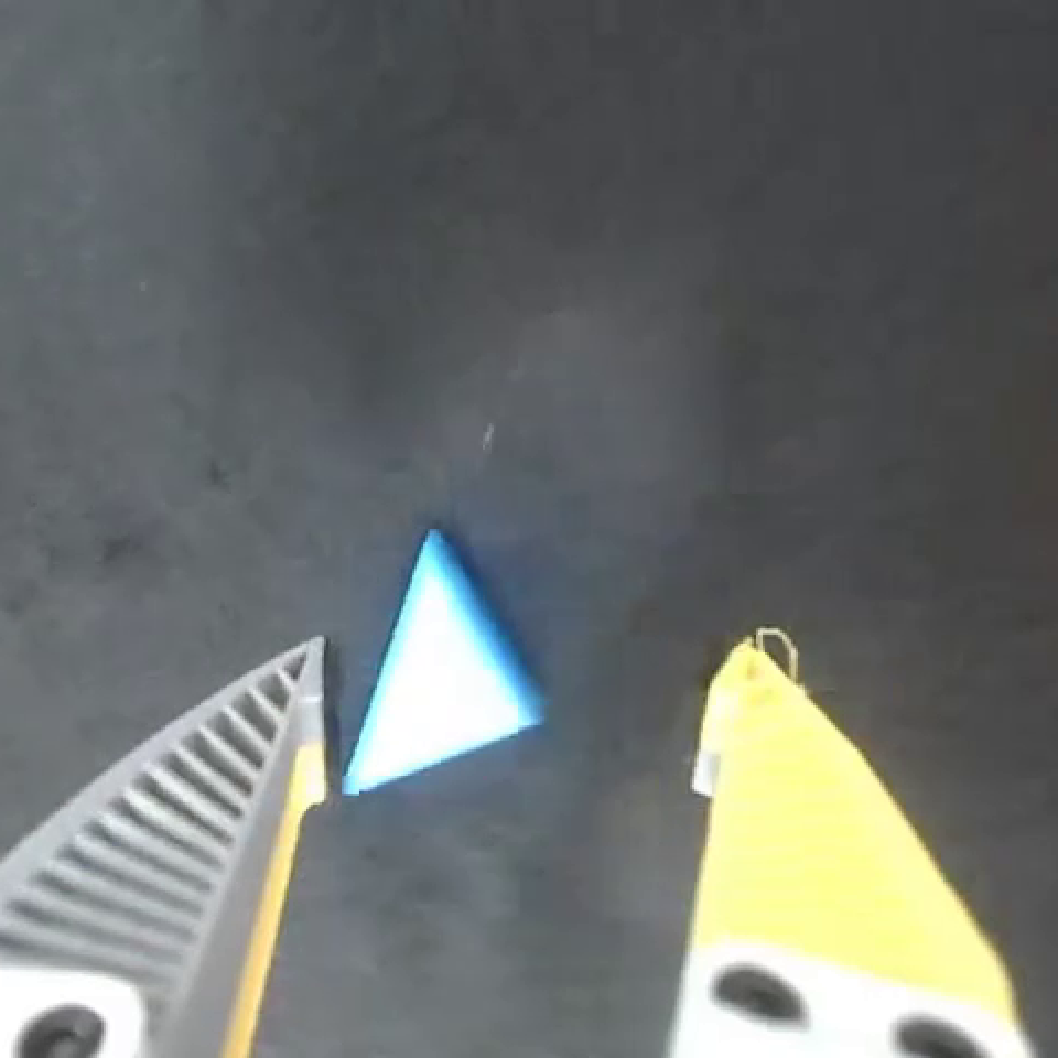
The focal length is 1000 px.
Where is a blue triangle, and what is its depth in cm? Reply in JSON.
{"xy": [452, 693], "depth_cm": 15.3}
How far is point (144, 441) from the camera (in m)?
0.14
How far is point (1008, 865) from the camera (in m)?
0.18
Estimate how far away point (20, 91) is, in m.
0.13
